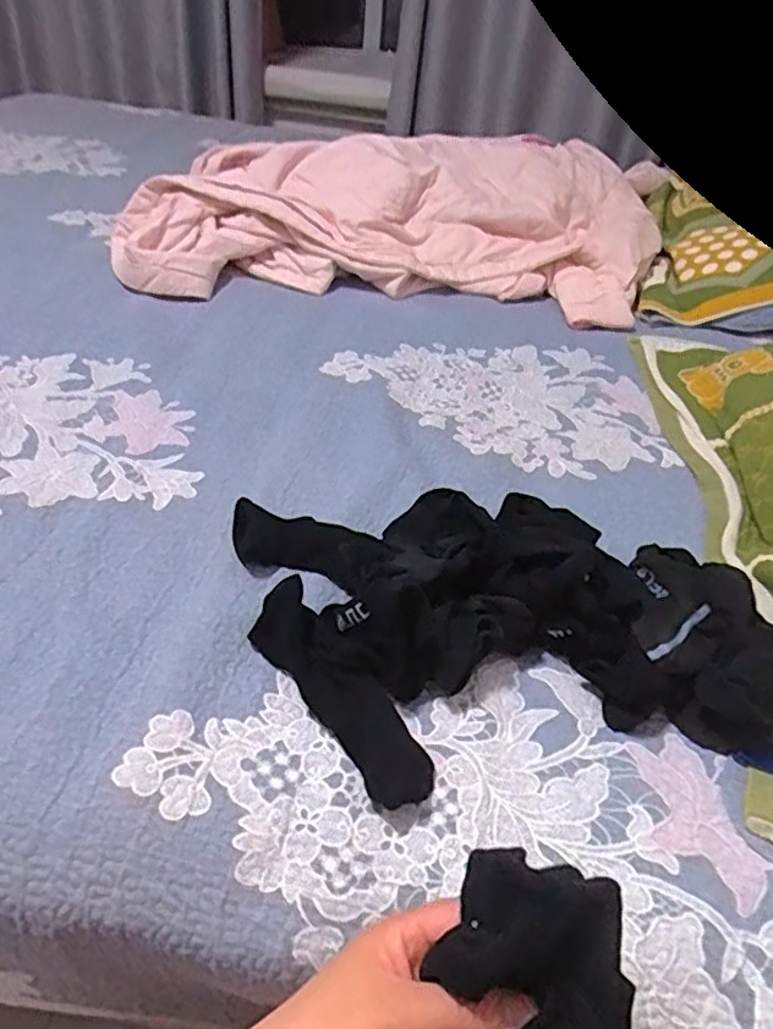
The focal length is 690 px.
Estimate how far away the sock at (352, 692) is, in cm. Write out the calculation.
Endpoints: (266, 596), (421, 802)
True span ≈ 18.8 cm
Span in the image = sqrt((421 - 266)^2 + (802 - 596)^2) = 258 px
Distance from the camera = focal length * true span / span in the image = 690 * 18.8 / 258 = 50.3 cm
